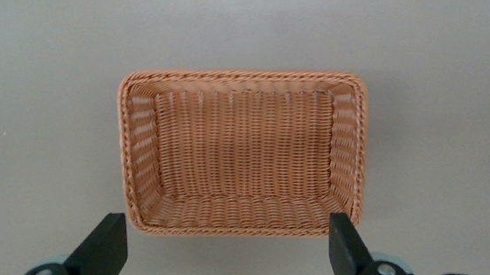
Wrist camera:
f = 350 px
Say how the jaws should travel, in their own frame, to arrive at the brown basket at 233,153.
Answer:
Left: 1.8 centimetres / down: 6.8 centimetres / forward: 37.1 centimetres
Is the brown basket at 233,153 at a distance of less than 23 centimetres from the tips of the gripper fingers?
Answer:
No
